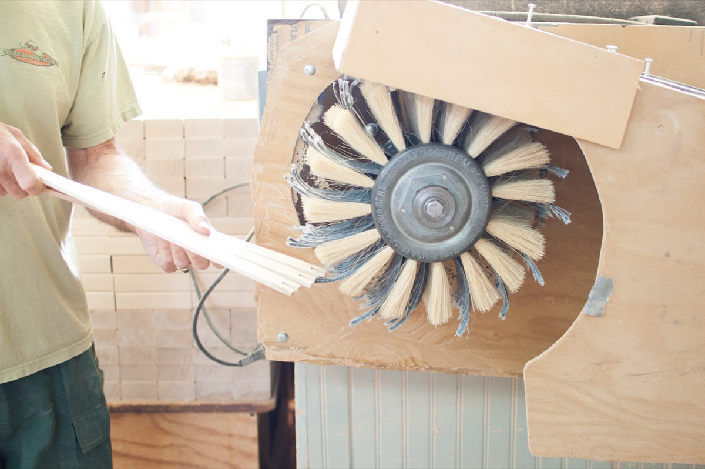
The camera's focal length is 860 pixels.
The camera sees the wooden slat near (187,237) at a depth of 38.6 inches.
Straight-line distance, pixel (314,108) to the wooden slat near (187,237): 8.5 inches.
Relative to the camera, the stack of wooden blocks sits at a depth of 65.9 inches.
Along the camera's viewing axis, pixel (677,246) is 36.0 inches out.
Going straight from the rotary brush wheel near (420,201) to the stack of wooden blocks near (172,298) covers 34.0 inches.
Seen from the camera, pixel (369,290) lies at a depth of 40.9 inches.
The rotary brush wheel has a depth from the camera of 37.1 inches.
